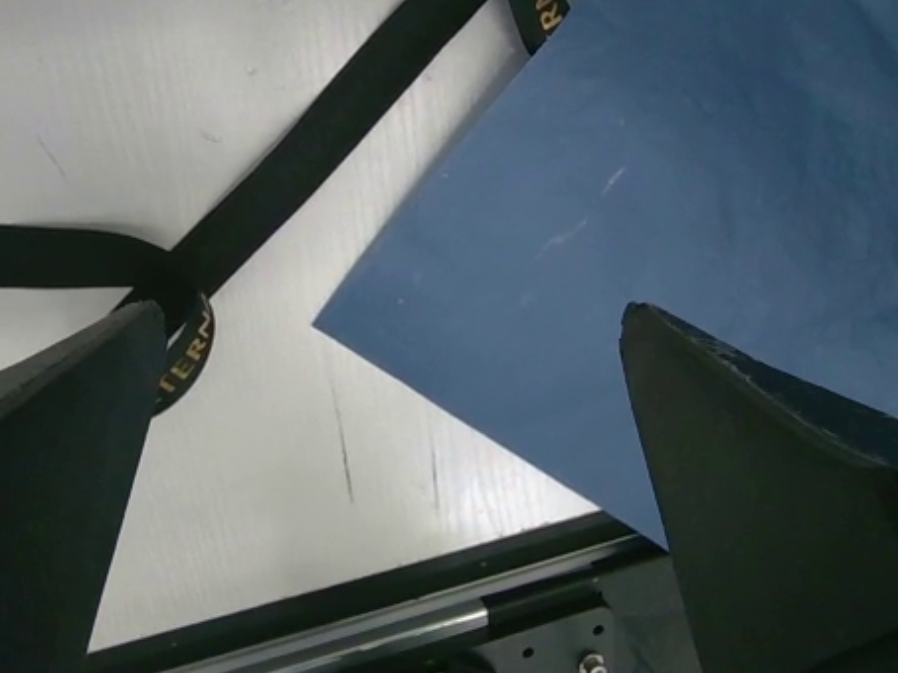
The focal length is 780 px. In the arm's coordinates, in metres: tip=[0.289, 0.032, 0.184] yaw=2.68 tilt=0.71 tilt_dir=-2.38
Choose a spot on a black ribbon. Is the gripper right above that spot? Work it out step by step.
Black ribbon: at (315, 143)
Spot straight below the gripper: (278, 186)
Error right in the image ≈ 0.014 m
Error up in the image ≈ 0.016 m
Image right, in the arm's axes = (cos(yaw), sin(yaw)) = (cos(2.68), sin(2.68)) = (-0.895, 0.445)
Image up, in the arm's axes = (-sin(yaw), cos(yaw)) = (-0.445, -0.895)
Move = error right × image right + error up × image up = 0.014 × (-0.895, 0.445) + 0.016 × (-0.445, -0.895) = (-0.020, -0.008) m
Target = tip + move = (0.289, 0.032) + (-0.020, -0.008) = (0.269, 0.024) m
Distance to move = √((-0.020)² + (-0.008)²) = 0.022 m
Lined up (within 0.02 m)? 0.022 ≥ 0.02, so no
